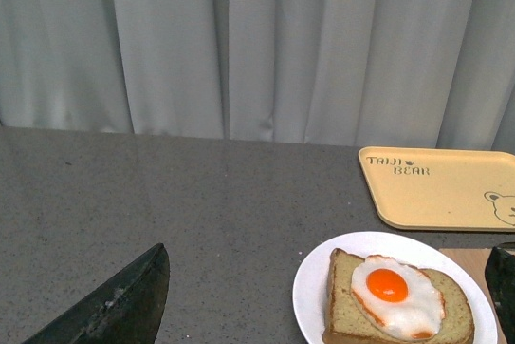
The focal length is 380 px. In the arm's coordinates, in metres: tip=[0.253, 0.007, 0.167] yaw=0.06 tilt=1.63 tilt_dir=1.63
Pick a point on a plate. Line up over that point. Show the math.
Plate: at (314, 306)
Going straight down, the gripper lands: below the picture
Offset right in the picture ~ 0.022 m
Offset up in the picture ~ 0.206 m
Picture right, in the arm's axes = (cos(yaw), sin(yaw)) = (cos(0.06), sin(0.06)) = (0.998, 0.060)
Picture up, in the arm's axes = (-sin(yaw), cos(yaw)) = (-0.060, 0.998)
Move = offset right * picture right + offset up * picture up = 0.022 * (0.998, 0.060) + 0.206 * (-0.060, 0.998) = (0.010, 0.207) m
Goal = tip + move = (0.253, 0.007) + (0.010, 0.207) = (0.263, 0.214) m
Length of the move = sqrt(0.010**2 + 0.207**2) = 0.207 m
Already lined up (within 0.02 m)? 0.207 >= 0.02, so no
